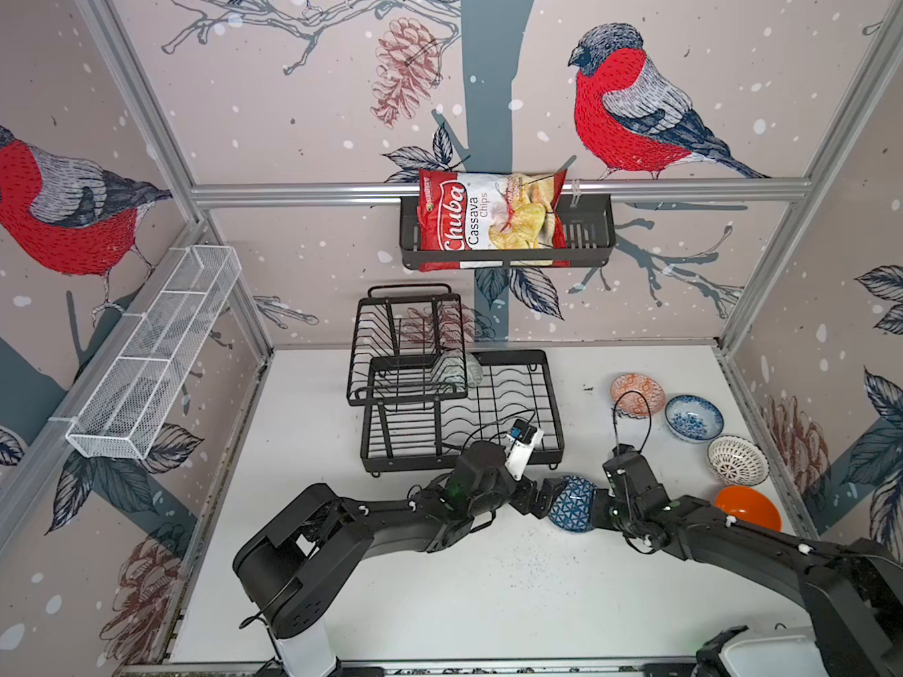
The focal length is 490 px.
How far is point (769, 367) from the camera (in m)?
1.122
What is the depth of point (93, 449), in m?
0.672
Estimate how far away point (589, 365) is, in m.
1.222
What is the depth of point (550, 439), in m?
1.041
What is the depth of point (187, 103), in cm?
84.6
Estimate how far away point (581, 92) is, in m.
0.862
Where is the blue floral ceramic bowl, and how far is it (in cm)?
(693, 416), 107.7 cm
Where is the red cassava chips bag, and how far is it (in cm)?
(458, 212), 90.9 cm
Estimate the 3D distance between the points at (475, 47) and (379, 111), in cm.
20.0
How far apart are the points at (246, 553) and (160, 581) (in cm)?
53.3
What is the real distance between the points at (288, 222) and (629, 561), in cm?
96.5
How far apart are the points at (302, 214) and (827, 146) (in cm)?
102.9
